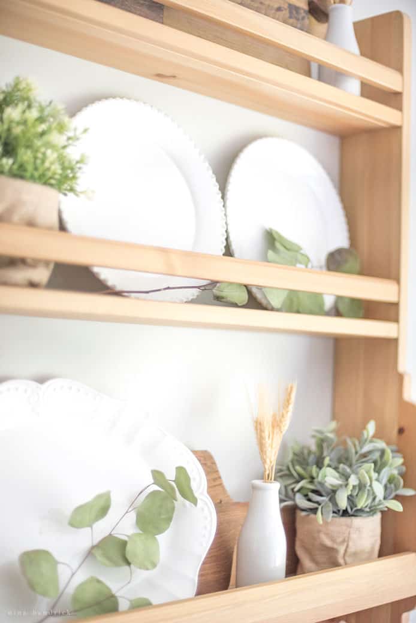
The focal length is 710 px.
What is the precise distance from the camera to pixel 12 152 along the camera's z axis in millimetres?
865

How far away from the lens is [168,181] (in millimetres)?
1159

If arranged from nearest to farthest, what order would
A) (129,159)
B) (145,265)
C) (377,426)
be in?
(145,265), (129,159), (377,426)

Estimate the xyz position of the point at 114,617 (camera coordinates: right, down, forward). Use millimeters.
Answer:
(-112, 369, 859)

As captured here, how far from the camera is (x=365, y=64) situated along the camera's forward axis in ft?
4.09

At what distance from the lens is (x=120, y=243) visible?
2.96ft

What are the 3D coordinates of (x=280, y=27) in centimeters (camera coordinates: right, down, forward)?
(11, -45, 112)

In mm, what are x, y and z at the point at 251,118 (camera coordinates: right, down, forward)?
(81, -359, 1327)

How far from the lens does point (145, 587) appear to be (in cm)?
102

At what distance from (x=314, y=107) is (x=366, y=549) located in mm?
769

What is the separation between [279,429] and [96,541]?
328mm

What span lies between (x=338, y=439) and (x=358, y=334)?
0.28 metres

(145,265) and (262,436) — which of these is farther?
(262,436)

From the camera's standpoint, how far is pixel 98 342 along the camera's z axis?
1.12 metres

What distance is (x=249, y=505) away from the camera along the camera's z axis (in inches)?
43.8

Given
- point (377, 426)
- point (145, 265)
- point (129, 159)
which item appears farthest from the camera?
point (377, 426)

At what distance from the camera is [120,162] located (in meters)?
1.11

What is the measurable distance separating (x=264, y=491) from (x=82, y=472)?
11.1 inches

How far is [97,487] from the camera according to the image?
104cm

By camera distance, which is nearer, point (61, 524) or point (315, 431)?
point (61, 524)

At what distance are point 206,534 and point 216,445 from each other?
8.6 inches

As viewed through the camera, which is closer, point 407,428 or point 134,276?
point 134,276

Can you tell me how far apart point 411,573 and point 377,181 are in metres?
0.72
